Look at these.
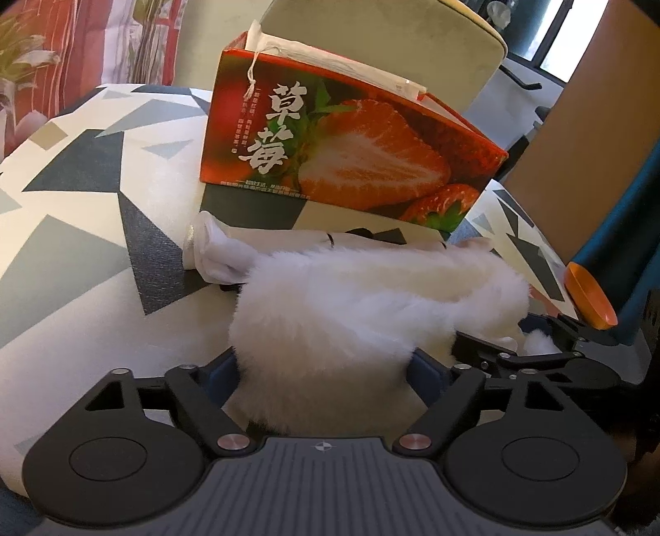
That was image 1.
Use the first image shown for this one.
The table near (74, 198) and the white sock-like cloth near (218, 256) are 7 inches apart.
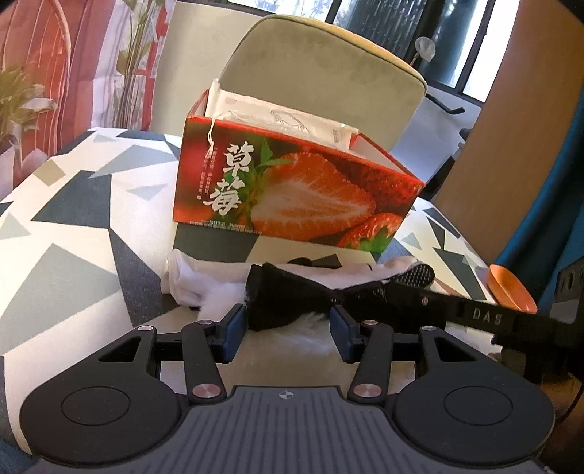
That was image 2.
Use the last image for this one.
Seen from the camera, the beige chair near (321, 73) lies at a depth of 18 inches.
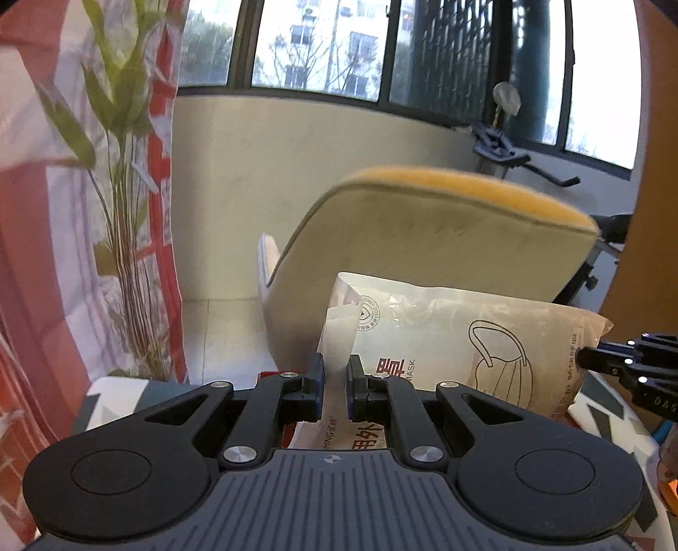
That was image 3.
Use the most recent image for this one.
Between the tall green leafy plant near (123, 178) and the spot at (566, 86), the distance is 75 inches.
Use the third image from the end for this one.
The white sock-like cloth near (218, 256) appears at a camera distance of 7 inches.
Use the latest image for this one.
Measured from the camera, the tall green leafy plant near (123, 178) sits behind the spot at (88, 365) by 2 inches.
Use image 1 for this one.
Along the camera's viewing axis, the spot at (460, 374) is 4 inches out.
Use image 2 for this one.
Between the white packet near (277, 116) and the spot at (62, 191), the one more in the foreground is the spot at (62, 191).
